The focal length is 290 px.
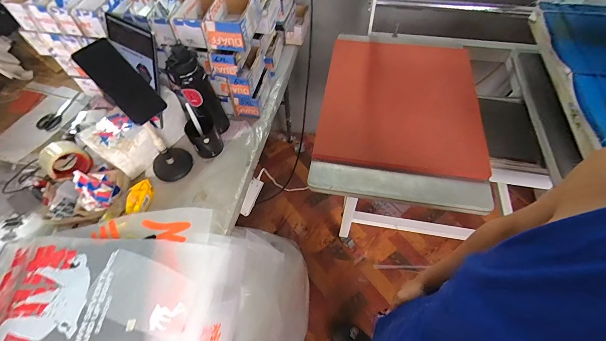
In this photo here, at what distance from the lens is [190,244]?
661 millimetres

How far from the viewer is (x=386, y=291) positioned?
1.350 metres

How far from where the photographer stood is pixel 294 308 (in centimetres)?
116.9

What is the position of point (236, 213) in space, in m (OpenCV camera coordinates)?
(-0.176, 0.113, 0.756)

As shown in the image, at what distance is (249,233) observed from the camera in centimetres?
95.8

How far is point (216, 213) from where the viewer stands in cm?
73.1

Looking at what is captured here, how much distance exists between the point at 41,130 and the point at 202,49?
709 mm

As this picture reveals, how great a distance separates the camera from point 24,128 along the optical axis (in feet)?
3.194

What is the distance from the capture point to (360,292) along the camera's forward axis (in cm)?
137.8

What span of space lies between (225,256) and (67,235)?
0.361 metres

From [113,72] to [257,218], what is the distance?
1.144 metres

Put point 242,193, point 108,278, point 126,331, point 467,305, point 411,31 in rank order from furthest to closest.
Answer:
point 411,31
point 242,193
point 108,278
point 126,331
point 467,305

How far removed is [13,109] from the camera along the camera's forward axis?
104.3 cm

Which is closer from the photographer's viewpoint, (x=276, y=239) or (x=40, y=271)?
(x=40, y=271)

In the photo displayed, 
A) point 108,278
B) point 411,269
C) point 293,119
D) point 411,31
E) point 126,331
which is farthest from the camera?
point 293,119

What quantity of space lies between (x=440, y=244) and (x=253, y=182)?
1.079 metres

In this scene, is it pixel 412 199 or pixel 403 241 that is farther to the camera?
pixel 403 241

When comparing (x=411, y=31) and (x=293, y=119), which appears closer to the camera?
(x=411, y=31)

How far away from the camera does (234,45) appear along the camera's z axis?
2.344 ft

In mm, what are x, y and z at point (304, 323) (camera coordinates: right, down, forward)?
(5, 636, 1196)

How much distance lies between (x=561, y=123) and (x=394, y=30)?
2.102 ft

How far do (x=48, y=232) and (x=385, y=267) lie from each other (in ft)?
4.215

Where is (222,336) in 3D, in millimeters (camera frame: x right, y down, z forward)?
(-189, 386, 670)
